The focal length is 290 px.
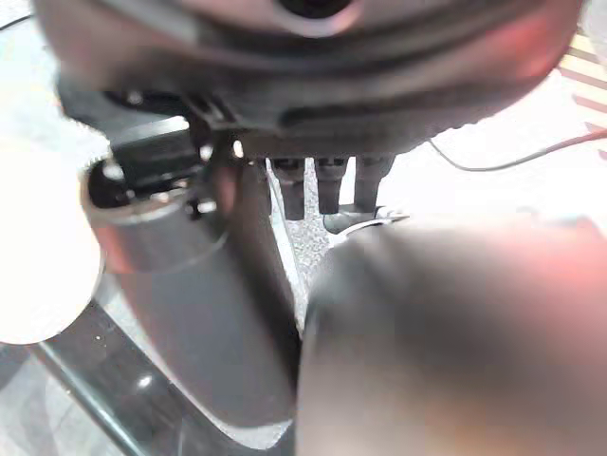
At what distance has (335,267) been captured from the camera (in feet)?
0.326

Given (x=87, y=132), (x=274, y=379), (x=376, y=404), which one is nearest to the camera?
(x=376, y=404)

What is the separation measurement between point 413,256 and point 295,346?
0.156ft

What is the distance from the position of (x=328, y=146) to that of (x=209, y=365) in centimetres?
6.6

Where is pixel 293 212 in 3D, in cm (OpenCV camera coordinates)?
(-0.3, -1.3, 14.9)

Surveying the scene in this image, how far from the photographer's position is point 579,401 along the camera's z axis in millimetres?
52

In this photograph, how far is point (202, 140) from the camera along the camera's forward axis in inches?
2.21

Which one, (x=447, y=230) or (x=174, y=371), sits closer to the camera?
(x=174, y=371)

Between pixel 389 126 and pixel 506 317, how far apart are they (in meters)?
0.051

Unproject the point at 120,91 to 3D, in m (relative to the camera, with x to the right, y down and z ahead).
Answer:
(-0.031, -0.025, 0.049)

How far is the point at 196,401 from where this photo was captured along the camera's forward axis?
87 millimetres

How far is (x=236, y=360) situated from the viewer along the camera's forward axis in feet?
0.257

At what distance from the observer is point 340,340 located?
0.076 meters

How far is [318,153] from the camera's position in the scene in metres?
0.074

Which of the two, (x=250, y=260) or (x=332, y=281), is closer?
(x=250, y=260)

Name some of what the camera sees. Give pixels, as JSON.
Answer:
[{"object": "pale plate", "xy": [38, 257]}]

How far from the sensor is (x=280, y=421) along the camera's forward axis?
0.098 metres
